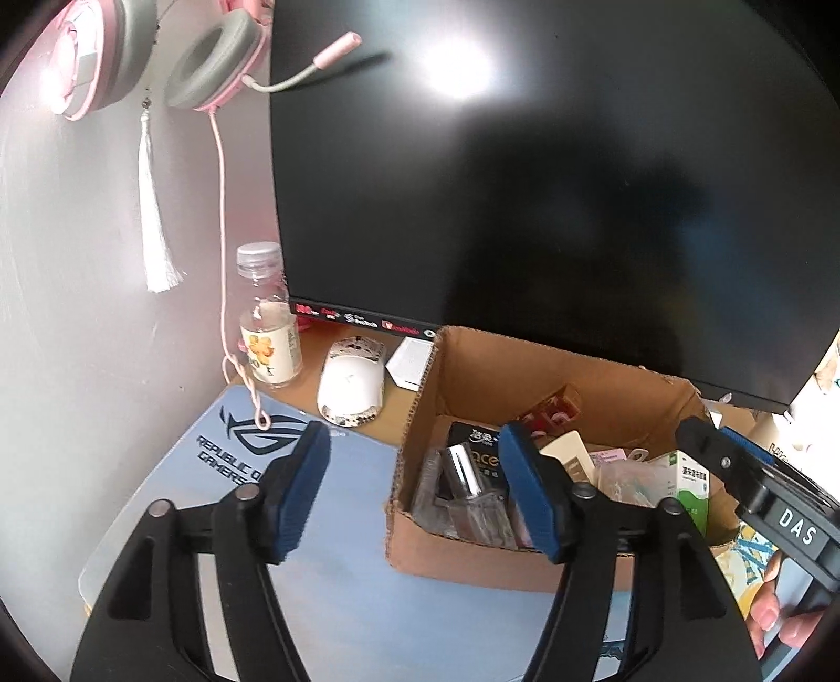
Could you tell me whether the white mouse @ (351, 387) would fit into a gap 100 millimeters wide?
Yep

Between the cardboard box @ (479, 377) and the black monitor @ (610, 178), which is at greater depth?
cardboard box

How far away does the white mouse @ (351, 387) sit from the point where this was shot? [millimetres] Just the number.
291

